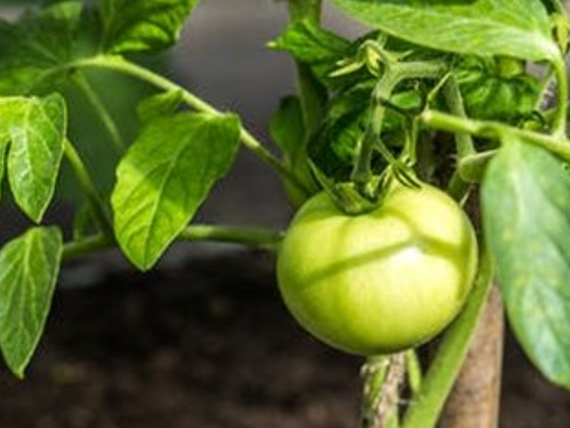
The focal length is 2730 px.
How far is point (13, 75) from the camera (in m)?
0.98
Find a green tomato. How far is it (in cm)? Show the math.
Pixel: (379, 269)
Opposite edges: (280, 289), (475, 249)
Size in pixels = sqrt((475 - 280)^2 + (289 - 249)^2) = 199 px
True size: about 6.2 cm
Depth = focal length * true size / size in pixels = 2730 * 6.2 / 199 = 85.1 cm
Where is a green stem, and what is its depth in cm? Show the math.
Pixel: (185, 92)
Opposite edges: (77, 61), (285, 171)
Size in pixels = sqrt((285 - 77)^2 + (171 - 61)^2) = 235 px
True size: about 8.3 cm
Depth = focal length * true size / size in pixels = 2730 * 8.3 / 235 = 96.4 cm
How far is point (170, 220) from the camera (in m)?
0.91
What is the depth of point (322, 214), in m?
0.86
